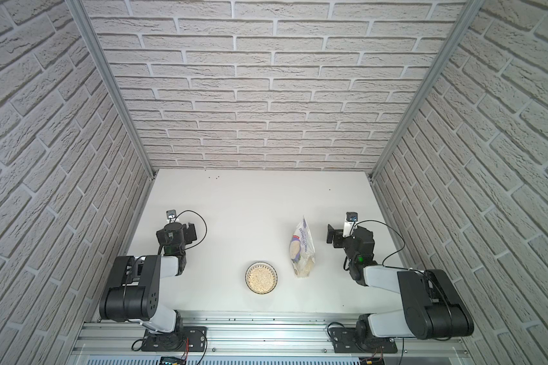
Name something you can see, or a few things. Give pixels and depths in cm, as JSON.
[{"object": "patterned white breakfast bowl", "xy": [261, 277], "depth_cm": 83.0}, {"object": "white oats bag", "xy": [302, 248], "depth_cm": 81.2}, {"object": "oats in bowl", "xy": [261, 278], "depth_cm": 82.8}]
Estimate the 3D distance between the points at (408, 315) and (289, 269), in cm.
46.6
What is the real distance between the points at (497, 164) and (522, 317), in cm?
39.0
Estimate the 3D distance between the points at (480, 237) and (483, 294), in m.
0.163
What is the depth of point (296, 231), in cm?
85.0
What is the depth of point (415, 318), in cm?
45.7
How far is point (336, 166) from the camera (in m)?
1.223
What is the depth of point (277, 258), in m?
0.945
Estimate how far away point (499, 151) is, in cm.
63.0
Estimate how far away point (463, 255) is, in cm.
73.6
